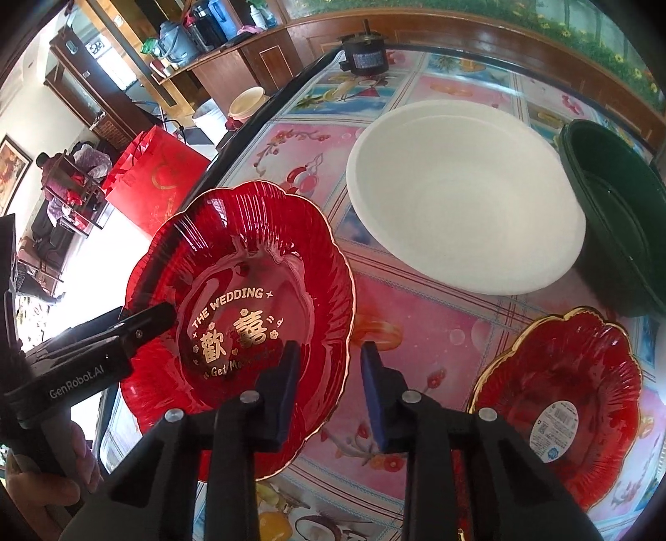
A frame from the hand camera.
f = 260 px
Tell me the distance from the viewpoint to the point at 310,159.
About 223 millimeters

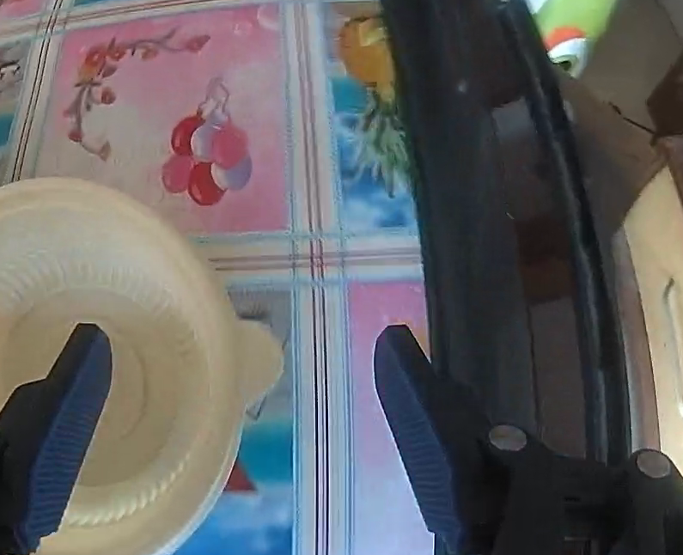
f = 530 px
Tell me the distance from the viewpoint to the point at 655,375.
About 798 millimeters

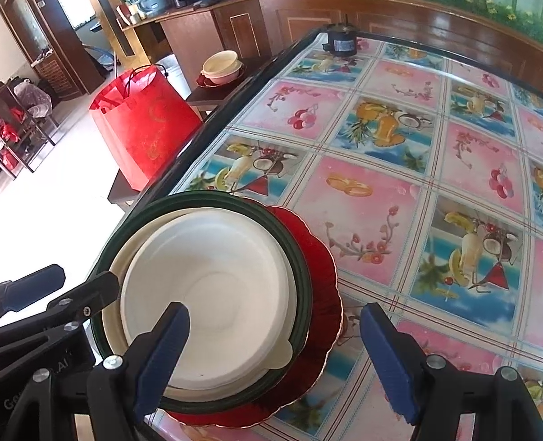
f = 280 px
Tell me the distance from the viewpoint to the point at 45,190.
About 1756 millimeters

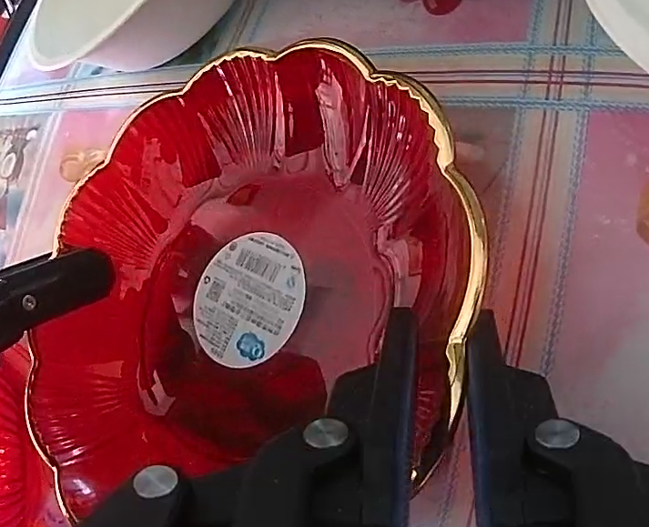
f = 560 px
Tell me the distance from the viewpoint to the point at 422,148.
About 129 millimeters

